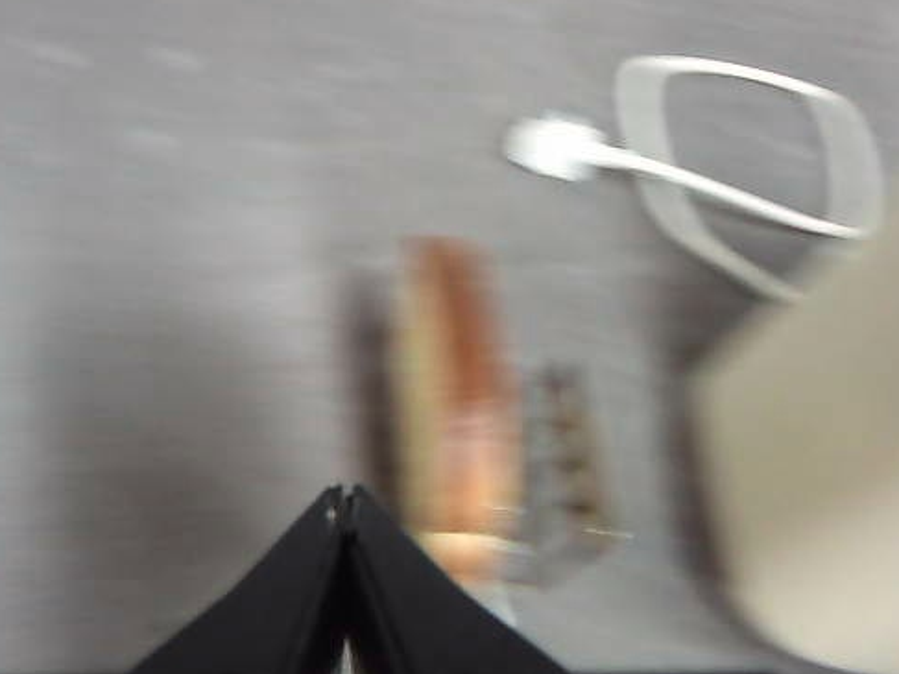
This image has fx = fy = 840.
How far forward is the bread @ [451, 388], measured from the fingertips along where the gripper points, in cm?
Approx. 11.8 cm.
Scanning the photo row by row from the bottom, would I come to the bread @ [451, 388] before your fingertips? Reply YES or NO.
NO.
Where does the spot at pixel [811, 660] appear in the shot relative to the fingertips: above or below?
Below.
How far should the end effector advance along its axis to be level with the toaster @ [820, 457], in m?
Approx. 0.170 m.
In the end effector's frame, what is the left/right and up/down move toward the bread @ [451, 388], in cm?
3.0 cm to the right, then 2.6 cm down.
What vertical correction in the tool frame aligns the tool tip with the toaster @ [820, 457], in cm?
7.6 cm down.
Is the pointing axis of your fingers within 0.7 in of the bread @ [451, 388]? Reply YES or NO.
NO.
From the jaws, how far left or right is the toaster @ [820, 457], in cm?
17.4 cm to the right.
